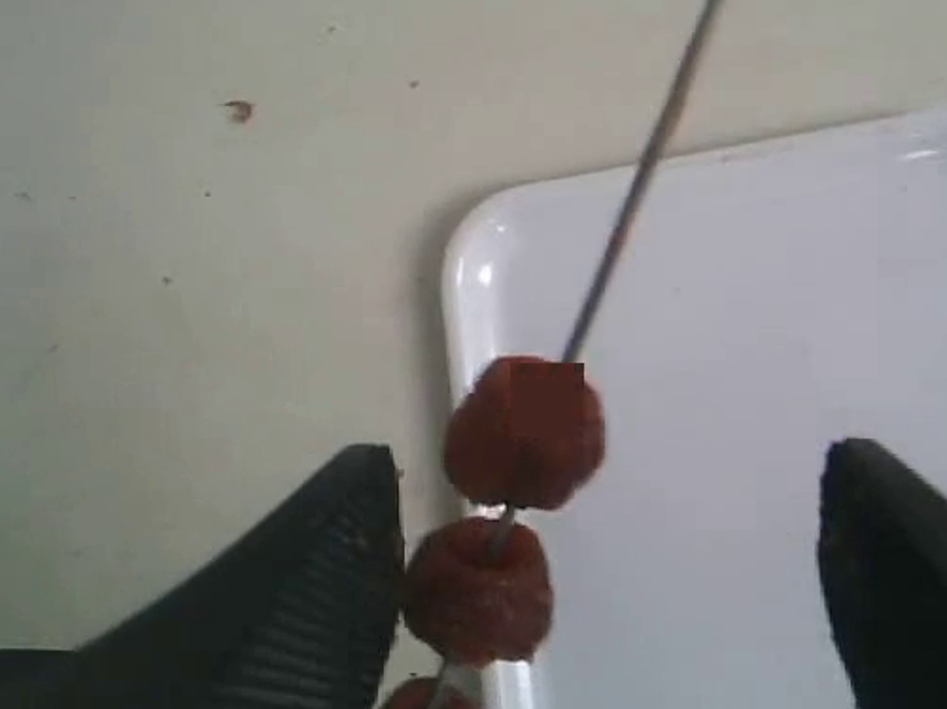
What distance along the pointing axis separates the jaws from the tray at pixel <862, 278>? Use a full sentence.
In the gripper's forward direction, the gap from the tips to the tray at pixel <862, 278> measures 17.2 centimetres.
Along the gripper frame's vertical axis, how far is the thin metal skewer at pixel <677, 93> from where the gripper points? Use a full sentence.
Looking through the wrist camera, the vertical separation between the gripper's forward line and the thin metal skewer at pixel <677, 93> is 1.4 centimetres up.
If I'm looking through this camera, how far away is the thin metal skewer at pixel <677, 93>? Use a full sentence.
The distance from the camera to the thin metal skewer at pixel <677, 93> is 31.1 centimetres.
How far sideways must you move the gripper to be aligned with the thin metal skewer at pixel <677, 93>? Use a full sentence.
To line the gripper up with the thin metal skewer at pixel <677, 93>, it needs to move 2.6 centimetres to the right.
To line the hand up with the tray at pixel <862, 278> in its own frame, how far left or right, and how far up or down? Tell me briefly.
Shift 8.3 centimetres to the right and 3.8 centimetres down.
